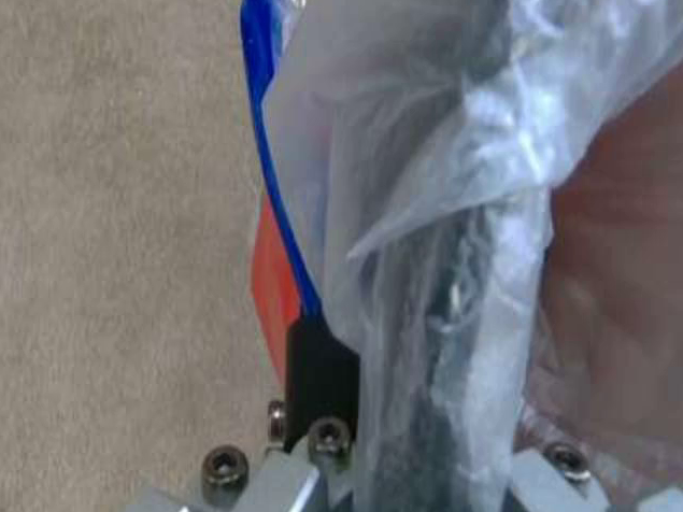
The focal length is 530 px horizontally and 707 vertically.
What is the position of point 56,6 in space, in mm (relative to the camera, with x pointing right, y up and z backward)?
(-223, 146, -405)

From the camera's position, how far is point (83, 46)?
0.408m

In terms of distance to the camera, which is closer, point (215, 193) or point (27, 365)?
point (27, 365)

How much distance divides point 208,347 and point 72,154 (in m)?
0.153

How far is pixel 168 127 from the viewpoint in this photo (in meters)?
0.422

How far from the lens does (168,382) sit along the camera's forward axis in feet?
1.314

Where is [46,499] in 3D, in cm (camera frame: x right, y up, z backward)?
(-21.7, -13.5, -36.4)

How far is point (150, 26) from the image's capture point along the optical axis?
42.6cm

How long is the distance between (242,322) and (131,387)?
94 millimetres

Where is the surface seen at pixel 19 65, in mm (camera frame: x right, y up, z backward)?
(-246, 110, -392)

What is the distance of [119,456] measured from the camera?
0.383 m

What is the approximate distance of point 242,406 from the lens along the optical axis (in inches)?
16.38

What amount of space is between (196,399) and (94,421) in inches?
3.03

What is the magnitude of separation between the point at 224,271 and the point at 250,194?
5.3cm

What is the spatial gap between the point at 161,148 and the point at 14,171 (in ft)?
0.359

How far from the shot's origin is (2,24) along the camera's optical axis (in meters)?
0.391

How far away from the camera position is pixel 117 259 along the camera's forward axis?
0.398 meters

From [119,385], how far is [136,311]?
44 millimetres

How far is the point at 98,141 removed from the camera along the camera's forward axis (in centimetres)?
40.4
